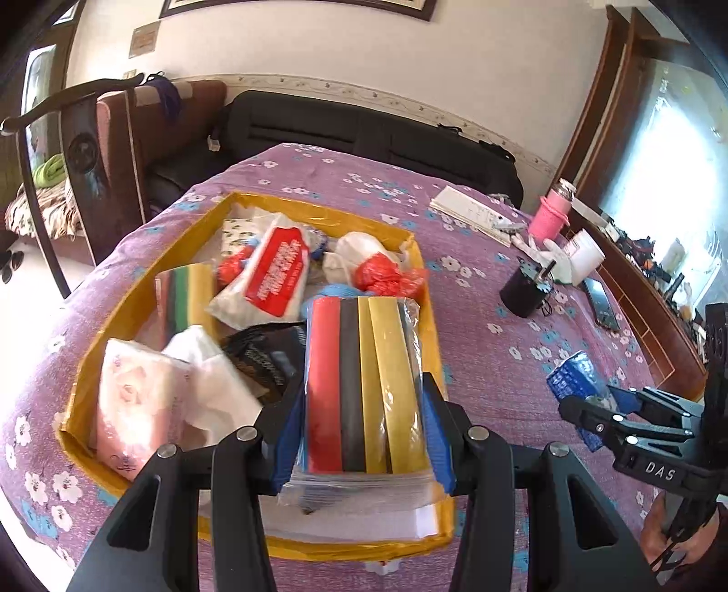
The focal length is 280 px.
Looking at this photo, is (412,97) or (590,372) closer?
(590,372)

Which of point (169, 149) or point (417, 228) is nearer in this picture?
point (417, 228)

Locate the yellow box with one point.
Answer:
(118, 314)

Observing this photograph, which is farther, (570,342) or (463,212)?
(463,212)

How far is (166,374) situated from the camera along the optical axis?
113mm

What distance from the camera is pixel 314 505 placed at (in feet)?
0.322

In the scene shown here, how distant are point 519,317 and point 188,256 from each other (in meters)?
0.406

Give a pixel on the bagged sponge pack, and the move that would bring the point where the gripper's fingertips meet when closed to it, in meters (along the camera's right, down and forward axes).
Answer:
(364, 387), offset (0.001, -0.003, -0.023)

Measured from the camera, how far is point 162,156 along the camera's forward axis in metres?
0.956

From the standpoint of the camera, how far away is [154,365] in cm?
11.2

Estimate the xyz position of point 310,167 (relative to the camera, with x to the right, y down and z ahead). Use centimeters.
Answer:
(-11.1, -29.4, 53.7)

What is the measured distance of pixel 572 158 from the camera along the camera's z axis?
47.25 inches

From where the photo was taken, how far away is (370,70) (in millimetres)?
1235

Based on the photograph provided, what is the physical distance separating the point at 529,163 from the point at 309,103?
1.494 meters

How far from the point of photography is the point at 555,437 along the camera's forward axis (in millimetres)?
209

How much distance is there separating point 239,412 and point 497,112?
199.8cm

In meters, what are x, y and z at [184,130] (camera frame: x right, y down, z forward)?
(-0.926, -0.912, 1.019)

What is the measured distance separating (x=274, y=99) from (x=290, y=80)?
0.215m

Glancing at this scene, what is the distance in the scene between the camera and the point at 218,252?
26.1 centimetres
